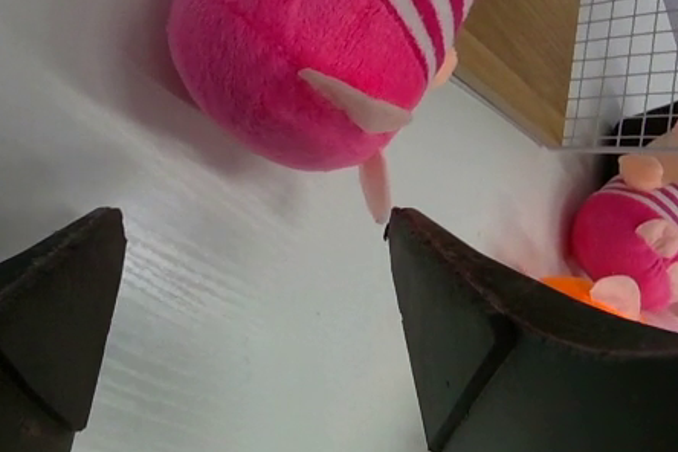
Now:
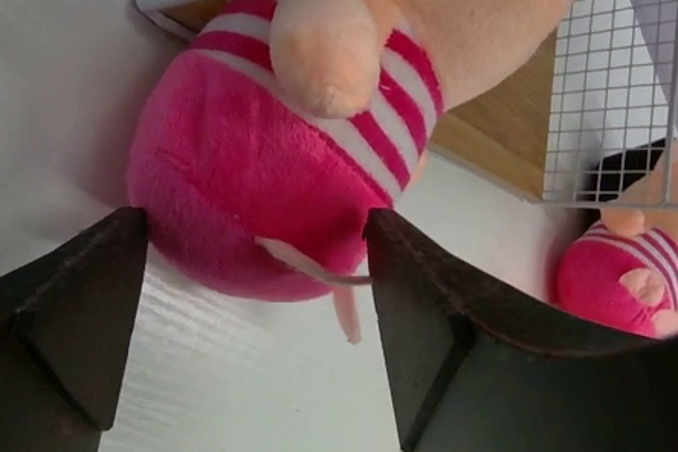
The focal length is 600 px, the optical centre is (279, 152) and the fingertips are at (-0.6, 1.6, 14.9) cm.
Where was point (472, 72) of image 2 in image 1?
out of view
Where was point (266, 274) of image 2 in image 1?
[306, 114]
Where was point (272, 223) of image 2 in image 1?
[315, 56]
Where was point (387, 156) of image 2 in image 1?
[426, 17]
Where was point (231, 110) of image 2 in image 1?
out of view
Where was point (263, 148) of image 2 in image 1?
out of view
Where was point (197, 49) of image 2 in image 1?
out of view
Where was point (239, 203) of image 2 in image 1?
[283, 33]
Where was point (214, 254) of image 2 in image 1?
[256, 87]
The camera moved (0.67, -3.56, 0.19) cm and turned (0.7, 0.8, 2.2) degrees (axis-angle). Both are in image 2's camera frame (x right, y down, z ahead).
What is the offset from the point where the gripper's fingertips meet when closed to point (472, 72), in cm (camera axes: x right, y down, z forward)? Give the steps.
Match in image 1: out of view, so can't triangulate
Depth: about 15.6 cm
Right of the camera = (x - centre x) * depth / focal length = (472 - 279) * 15.6 / 600 = 5.0 cm
Down from the camera = (y - centre y) * depth / focal length = (72 - 152) * 15.6 / 600 = -2.1 cm
From the fingertips = (right, down, depth) - fingertips = (5.0, -2.1, 15.6) - (-0.6, 1.6, 14.9) = (5.6, -3.7, 0.7) cm
Would closing now pinch that exact spot? no
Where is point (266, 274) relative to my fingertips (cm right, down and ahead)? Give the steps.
Match in image 1: (306, 114)
Lens distortion: small
With the camera's turn undone = (306, 114) rotated by (-0.7, -0.8, -2.2) degrees = (296, 121)
Disparity in y = 121 - 274 = -153 px
Pixels from centre = 121 - 152 = -31 px
Depth = (focal length * move down - pixels from centre * move ahead) / disparity = (600 * (-3.56) - (-31) * 0.19) / (-153) = (-2136 - (-5.89)) / (-153) = -2130.11 / (-153) = 13.9 cm
Right of the camera = (x - centre x) * depth / focal length = (266 - 279) * 13.9 / 600 = -0.3 cm
Down from the camera = (y - centre y) * depth / focal length = (274 - 152) * 13.9 / 600 = 2.8 cm
From the fingertips = (right, down, depth) - fingertips = (-0.3, 2.8, 13.9) - (-0.6, 1.6, 14.9) = (0.3, 1.2, -1.0) cm
Would closing now pinch that exact spot? yes
